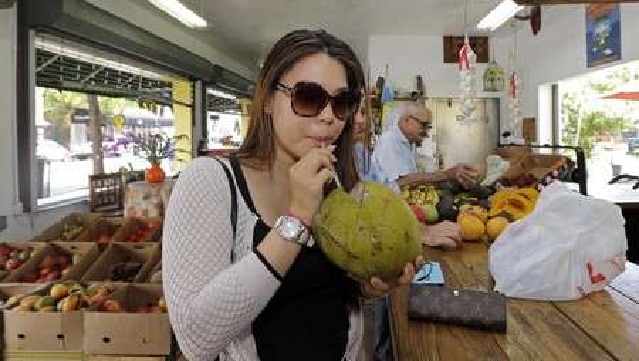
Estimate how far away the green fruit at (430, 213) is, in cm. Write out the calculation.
Endpoints: (426, 203), (434, 222)
True span: about 10.8 cm
Apparent span = sqrt((434 - 426)^2 + (222 - 203)^2) = 21 px
Focal length: about 420 px
Depth = focal length * true span / apparent span = 420 * 10.8 / 21 = 216.0 cm
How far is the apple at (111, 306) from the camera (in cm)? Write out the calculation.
Endpoints: (100, 308), (122, 309)
True span: about 10.0 cm
Apparent span = sqrt((122 - 100)^2 + (309 - 308)^2) = 22 px
Depth = focal length * true span / apparent span = 420 * 10.0 / 22 = 190.9 cm
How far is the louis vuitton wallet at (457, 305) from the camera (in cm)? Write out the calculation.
Endpoints: (407, 302), (507, 313)
True span: about 26.6 cm
Apparent span = sqrt((507 - 407)^2 + (313 - 302)^2) = 101 px
Depth = focal length * true span / apparent span = 420 * 26.6 / 101 = 110.6 cm
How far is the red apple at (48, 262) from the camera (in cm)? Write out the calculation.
Endpoints: (38, 265), (57, 261)
True span: about 11.6 cm
Apparent span = sqrt((57 - 38)^2 + (265 - 261)^2) = 19 px
Depth = focal length * true span / apparent span = 420 * 11.6 / 19 = 256.4 cm
